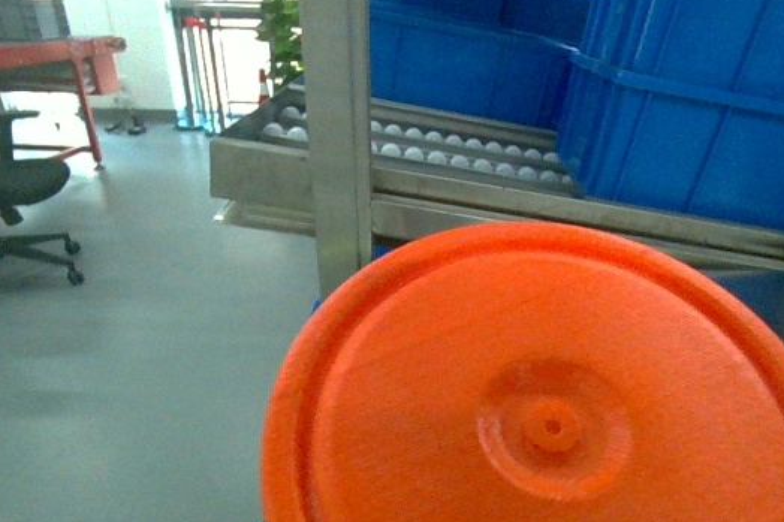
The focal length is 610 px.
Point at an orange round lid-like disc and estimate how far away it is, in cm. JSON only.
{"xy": [561, 459], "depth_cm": 7.2}
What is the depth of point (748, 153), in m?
0.759
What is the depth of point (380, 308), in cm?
7.1
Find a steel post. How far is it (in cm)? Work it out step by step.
Position in the image: (335, 115)
Endpoints: (308, 131), (369, 130)
Apparent size = √((369 - 308)² + (131 - 130)²) = 61 px
Actual size ≈ 6.6 cm
Distance from the camera = focal length × actual size / apparent size = 610 × 6.6 / 61 = 66.0 cm
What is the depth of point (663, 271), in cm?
7.2
